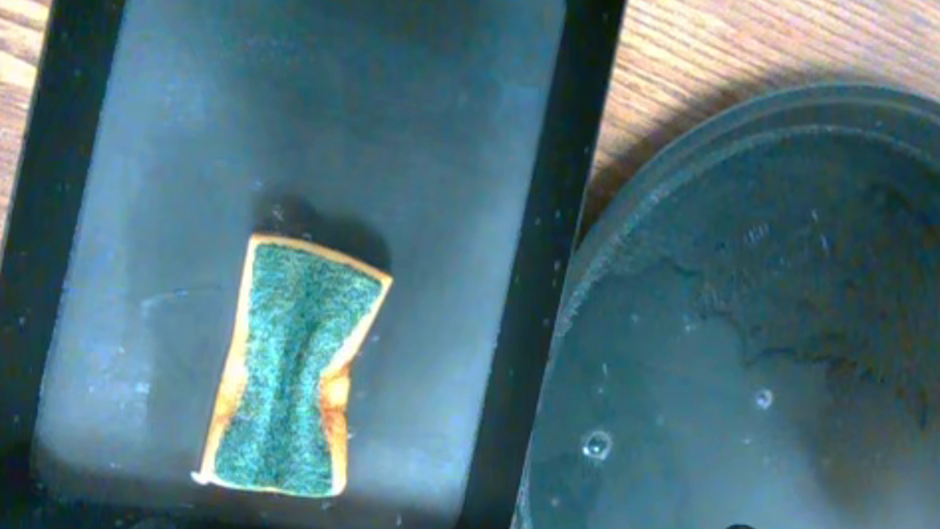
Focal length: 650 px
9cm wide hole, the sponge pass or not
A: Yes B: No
A: Yes

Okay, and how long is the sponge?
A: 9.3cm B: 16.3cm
A: 9.3cm

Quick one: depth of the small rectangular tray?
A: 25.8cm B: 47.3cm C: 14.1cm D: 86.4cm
A: 25.8cm

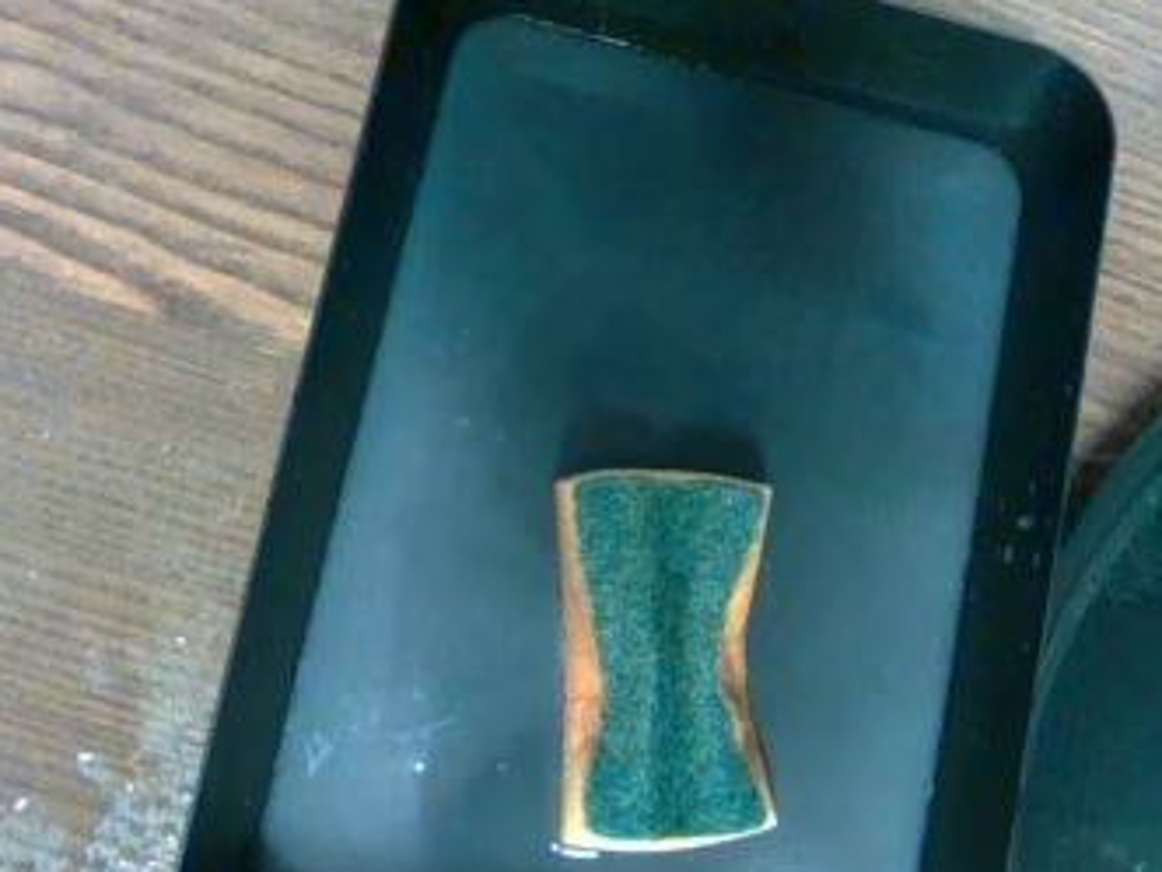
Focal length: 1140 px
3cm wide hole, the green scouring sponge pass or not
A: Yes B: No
B: No

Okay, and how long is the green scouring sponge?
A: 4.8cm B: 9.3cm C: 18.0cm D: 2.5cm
B: 9.3cm

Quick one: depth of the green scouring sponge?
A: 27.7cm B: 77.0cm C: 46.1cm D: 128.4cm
A: 27.7cm

